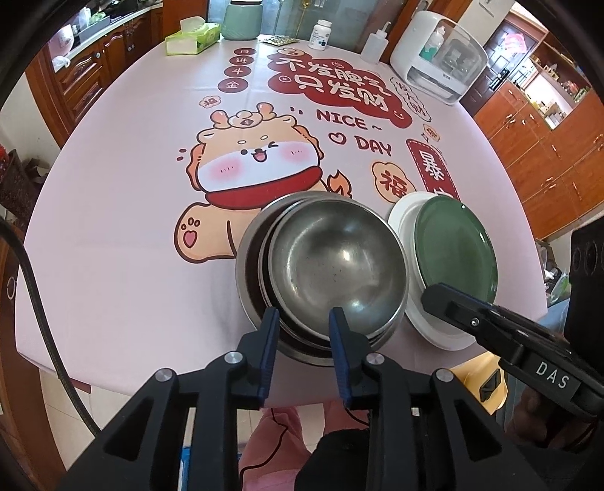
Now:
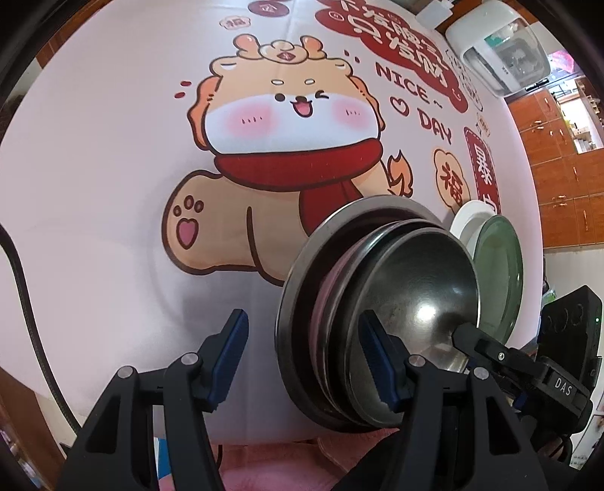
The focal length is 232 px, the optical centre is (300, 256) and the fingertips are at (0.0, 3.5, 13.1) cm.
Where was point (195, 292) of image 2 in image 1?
[196, 274]
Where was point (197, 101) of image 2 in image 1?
[191, 161]
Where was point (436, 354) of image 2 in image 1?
[369, 291]
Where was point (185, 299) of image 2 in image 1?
[190, 279]
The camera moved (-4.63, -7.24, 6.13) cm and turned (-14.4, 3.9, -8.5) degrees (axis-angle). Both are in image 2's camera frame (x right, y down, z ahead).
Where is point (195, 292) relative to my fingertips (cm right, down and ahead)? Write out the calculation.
In image 1: (196, 274)
Lens distortion: small
With the camera's turn undone = (196, 274) rotated by (14.4, -3.9, 8.5) degrees = (177, 197)
Shift in y = 197 - 292 = -95 px
Pixels from centre = 197 - 256 = -59 px
Depth = (focal length * move down - pixels from centre * move ahead) / shift = (232 * (-7.24) - (-59) * 6.13) / (-95) = (-1679.68 - (-361.67)) / (-95) = -1318.01 / (-95) = 13.9 cm
Right of the camera ~ -6.8 cm
Down from the camera ~ 2.4 cm
From the fingertips = (right, down, depth) - fingertips = (-6.8, 2.4, 13.9) - (0.0, 3.5, 13.1) = (-6.8, -1.1, 0.8) cm
Between the fingers? no
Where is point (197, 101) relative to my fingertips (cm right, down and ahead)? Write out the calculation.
In image 1: (191, 161)
Lens distortion: too large to triangulate
Depth ~ 13.9 cm
Right of the camera ~ -8.1 cm
Down from the camera ~ -12.2 cm
From the fingertips = (right, down, depth) - fingertips = (-8.1, -12.2, 13.9) - (0.0, 3.5, 13.1) = (-8.1, -15.7, 0.8) cm
Between the fingers? no
